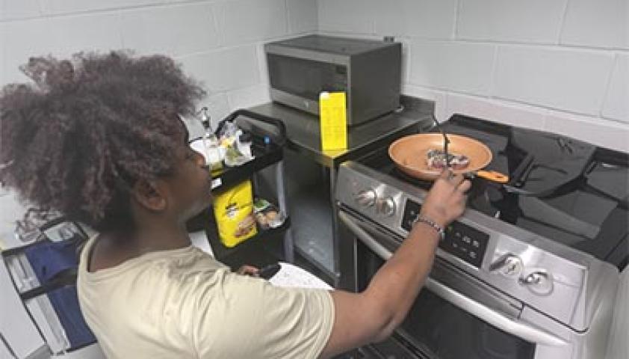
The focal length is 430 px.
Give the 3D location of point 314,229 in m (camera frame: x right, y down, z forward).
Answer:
(0.00, 0.19, 1.60)

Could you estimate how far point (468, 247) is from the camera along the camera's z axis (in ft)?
2.66

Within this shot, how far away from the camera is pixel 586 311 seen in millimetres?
679

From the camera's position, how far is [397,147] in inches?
43.6

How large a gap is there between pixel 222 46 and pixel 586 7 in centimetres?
104

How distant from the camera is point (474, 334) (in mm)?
888

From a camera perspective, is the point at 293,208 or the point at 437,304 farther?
the point at 293,208

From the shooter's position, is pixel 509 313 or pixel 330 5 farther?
pixel 330 5

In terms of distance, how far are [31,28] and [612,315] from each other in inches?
56.6

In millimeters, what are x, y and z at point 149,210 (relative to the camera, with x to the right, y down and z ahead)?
(-252, 47, 648)

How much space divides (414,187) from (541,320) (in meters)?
0.34

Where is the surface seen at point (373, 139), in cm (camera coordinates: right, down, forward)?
(17, -12, 127)

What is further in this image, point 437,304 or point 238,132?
point 238,132

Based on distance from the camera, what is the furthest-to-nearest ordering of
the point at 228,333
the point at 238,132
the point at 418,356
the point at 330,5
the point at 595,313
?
the point at 330,5, the point at 238,132, the point at 418,356, the point at 595,313, the point at 228,333

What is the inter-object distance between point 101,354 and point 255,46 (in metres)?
1.07

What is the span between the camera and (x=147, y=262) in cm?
64

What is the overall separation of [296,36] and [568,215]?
3.77 feet

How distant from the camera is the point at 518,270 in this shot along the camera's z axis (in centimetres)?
74

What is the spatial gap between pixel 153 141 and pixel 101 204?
0.11m

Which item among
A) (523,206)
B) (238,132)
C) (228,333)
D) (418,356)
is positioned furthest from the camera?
(238,132)

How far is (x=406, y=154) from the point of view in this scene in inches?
43.2

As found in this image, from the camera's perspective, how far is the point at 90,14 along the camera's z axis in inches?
45.5

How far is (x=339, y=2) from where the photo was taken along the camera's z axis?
1.56m
